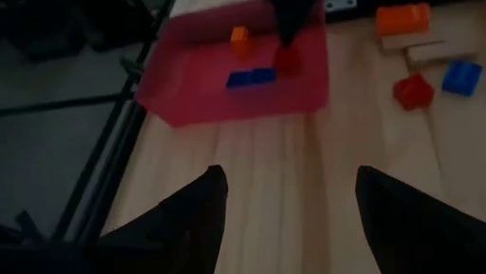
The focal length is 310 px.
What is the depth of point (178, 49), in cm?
51.9
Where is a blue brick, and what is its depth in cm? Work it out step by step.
Position in the image: (462, 74)
Endpoints: (458, 93), (466, 61)
Apparent size = √((466 - 458)² + (93 - 61)²) = 33 px
True size ≈ 3.7 cm
Distance from the camera = focal length · true size / apparent size = 310 · 3.7 / 33 = 34.8 cm
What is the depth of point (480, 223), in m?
0.07
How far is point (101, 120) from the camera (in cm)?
186.2
